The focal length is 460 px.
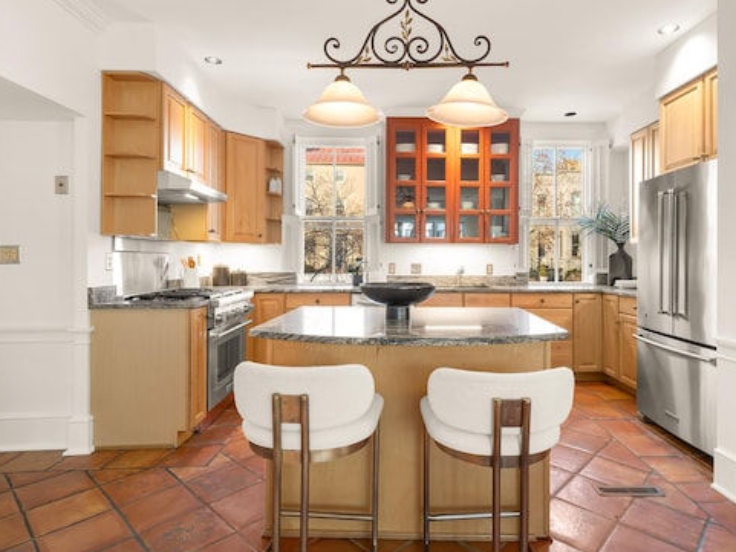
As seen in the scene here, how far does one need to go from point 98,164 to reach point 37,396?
1.56 meters

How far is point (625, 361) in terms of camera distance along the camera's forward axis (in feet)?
12.9

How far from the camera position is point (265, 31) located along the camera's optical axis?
323 cm

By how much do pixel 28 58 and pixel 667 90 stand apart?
4083mm

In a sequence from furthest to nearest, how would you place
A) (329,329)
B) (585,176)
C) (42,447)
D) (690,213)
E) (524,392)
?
(585,176)
(42,447)
(690,213)
(329,329)
(524,392)

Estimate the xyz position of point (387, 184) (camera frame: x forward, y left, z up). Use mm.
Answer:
(4755, -221, 960)

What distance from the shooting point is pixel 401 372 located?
206cm

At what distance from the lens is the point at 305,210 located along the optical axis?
17.4 feet

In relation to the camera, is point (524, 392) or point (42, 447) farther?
point (42, 447)

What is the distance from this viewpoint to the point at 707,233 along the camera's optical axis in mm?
2553

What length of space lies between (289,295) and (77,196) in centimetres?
198

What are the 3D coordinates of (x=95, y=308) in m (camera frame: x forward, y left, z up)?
(3.15, 1.74, -0.20)

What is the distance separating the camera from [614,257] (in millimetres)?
4629

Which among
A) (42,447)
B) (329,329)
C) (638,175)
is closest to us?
(329,329)

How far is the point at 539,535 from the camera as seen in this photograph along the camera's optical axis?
203 cm

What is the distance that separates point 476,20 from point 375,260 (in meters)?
2.73

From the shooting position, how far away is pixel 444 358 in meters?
2.03

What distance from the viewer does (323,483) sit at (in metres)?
2.13

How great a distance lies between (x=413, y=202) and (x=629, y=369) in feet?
8.42

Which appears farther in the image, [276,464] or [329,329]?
[329,329]

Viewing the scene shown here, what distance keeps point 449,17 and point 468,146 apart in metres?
1.85

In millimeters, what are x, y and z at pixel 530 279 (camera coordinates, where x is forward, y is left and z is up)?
(5174, -1890, -34)
